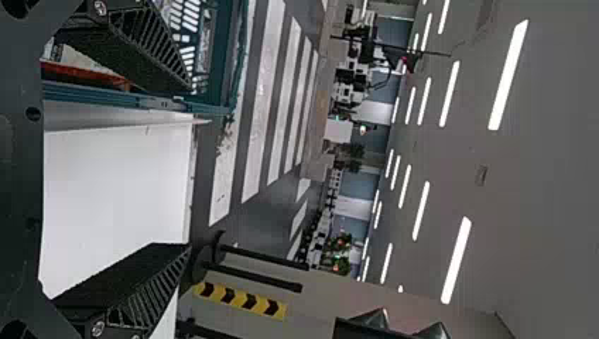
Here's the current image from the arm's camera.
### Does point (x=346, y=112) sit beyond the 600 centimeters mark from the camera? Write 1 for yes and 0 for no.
1

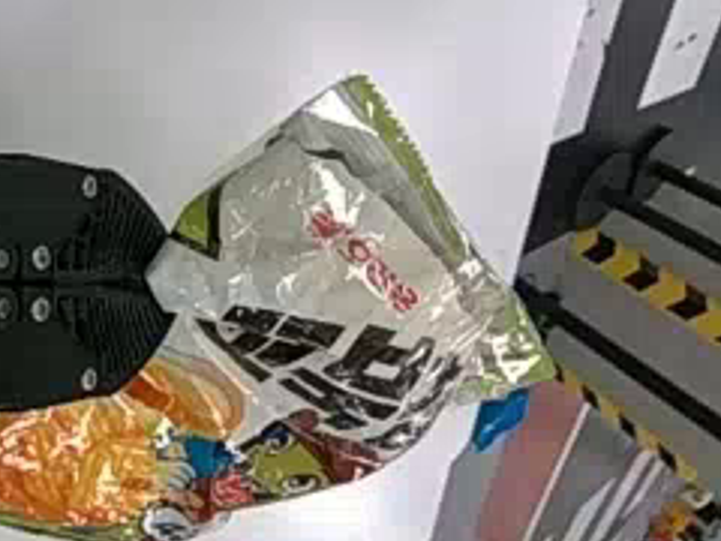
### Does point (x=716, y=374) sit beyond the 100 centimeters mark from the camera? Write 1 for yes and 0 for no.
1

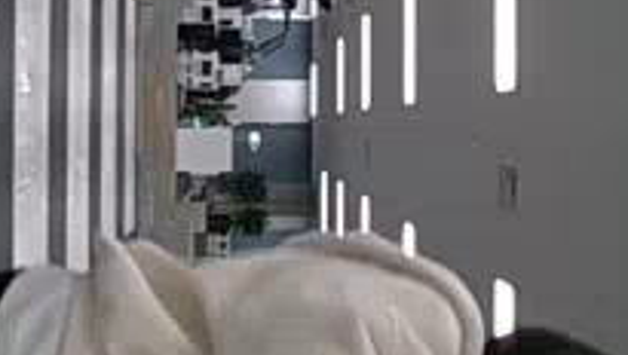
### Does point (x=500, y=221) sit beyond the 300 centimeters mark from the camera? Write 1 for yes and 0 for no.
1

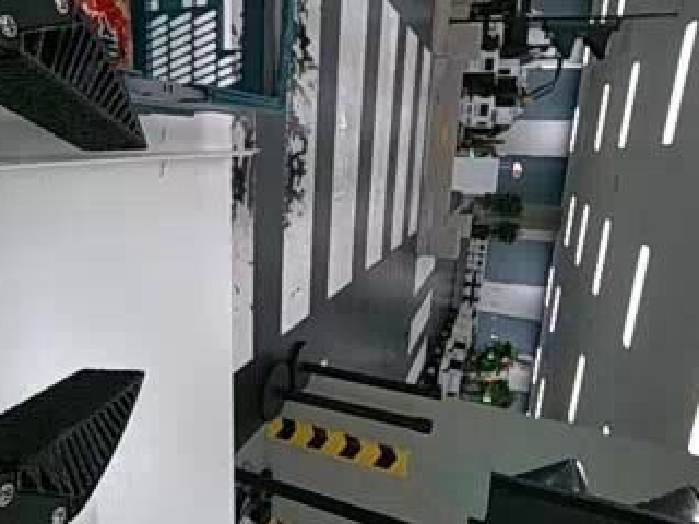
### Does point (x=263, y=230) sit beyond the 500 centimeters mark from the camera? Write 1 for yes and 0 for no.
0

